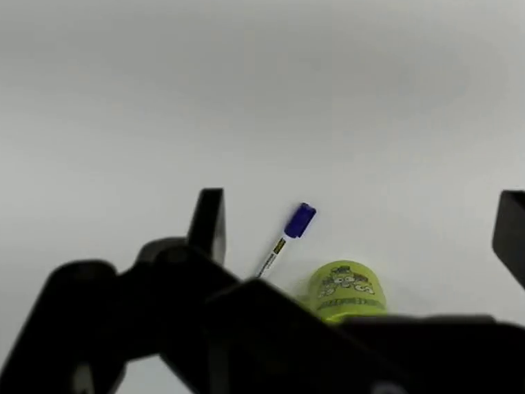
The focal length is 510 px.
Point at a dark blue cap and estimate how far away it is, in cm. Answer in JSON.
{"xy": [295, 227], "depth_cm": 53.6}
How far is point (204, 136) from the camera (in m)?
0.525
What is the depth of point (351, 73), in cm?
49.7
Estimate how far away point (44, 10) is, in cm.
49.4
